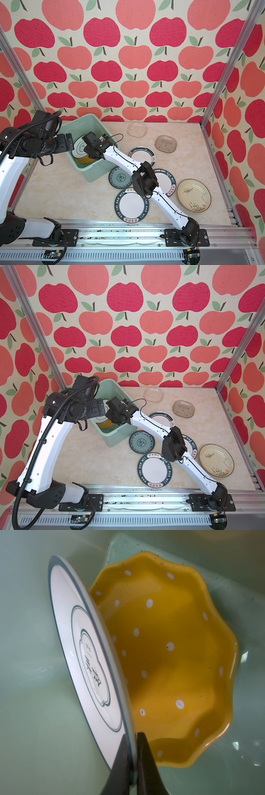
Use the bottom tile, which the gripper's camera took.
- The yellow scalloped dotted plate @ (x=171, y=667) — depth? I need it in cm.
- approx. 14.1 cm
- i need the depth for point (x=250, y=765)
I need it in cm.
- approx. 12.1 cm
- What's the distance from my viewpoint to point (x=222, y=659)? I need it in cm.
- approx. 10.9 cm
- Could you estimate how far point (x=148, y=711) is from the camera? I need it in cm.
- approx. 16.5 cm
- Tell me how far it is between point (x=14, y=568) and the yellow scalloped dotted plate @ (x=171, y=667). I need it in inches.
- approx. 6.7 in
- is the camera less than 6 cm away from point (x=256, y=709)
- no
